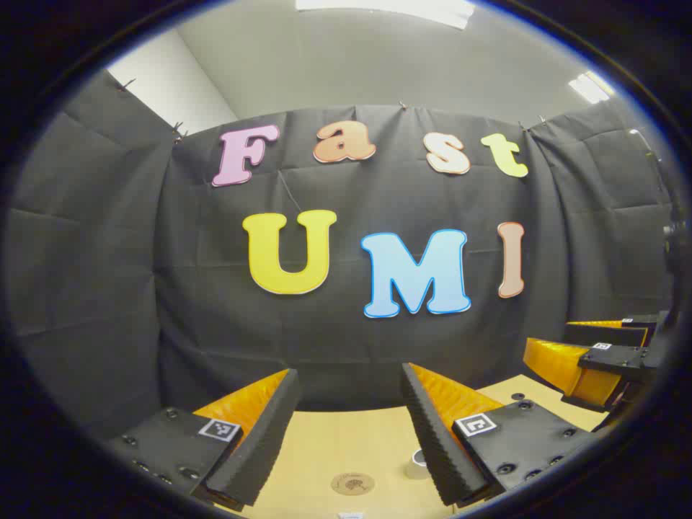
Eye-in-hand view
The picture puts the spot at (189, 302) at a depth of 632 mm.
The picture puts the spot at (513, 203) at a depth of 639 mm.
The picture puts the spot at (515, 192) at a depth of 642 mm.
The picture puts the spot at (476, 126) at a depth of 655 mm.
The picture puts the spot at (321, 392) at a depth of 612 mm.
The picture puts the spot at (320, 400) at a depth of 610 mm.
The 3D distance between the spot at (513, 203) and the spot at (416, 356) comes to 677 mm.
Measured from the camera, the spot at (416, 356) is 616 mm away.
